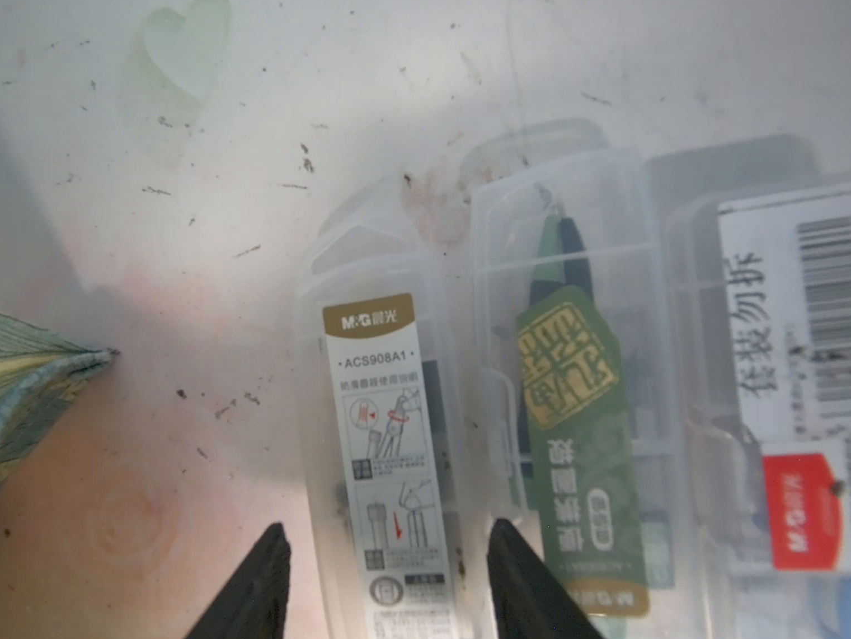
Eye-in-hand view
With the camera turning rightward, would whatever is at the centre of the current view leave the shot earlier or later than the barcoded case at pixel (797, 351)?
Answer:
earlier
Would nudging the camera leftward bring the green-labelled case at pixel (576, 410) closer to the middle of the view?
Answer:
no
